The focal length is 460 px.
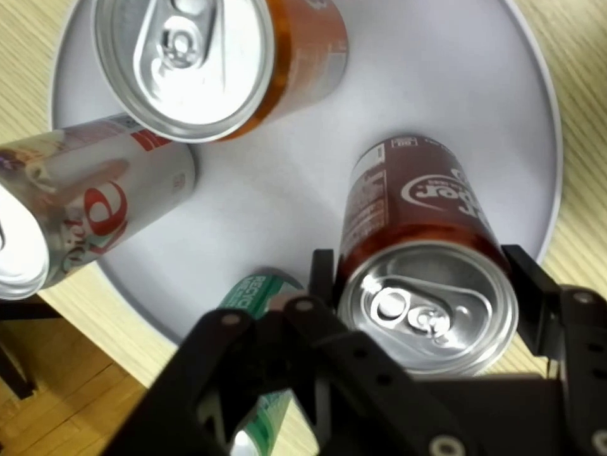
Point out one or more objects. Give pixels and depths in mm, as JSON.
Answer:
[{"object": "round plate", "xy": [277, 183], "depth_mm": 251}]

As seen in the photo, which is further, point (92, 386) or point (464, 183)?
point (92, 386)

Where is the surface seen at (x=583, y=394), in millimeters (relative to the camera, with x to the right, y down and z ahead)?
(48, 29, 77)

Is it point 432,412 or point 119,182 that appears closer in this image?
point 432,412

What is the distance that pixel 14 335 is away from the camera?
149.9 cm

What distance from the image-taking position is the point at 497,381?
0.09 metres

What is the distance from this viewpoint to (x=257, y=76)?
0.13 metres

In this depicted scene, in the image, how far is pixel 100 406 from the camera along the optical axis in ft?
5.01

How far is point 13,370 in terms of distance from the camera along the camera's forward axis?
1488 mm

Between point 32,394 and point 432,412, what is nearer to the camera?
point 432,412

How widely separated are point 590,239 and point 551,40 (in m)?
0.10

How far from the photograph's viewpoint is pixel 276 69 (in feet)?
0.41

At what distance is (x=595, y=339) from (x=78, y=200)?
0.17m

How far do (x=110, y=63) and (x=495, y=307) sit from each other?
13.3cm

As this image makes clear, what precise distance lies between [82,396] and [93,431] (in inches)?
5.99

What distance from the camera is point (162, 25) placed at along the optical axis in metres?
0.13

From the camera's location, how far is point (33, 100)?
0.910ft

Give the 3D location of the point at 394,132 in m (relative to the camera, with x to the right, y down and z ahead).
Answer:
(0.044, -0.047, 0.223)
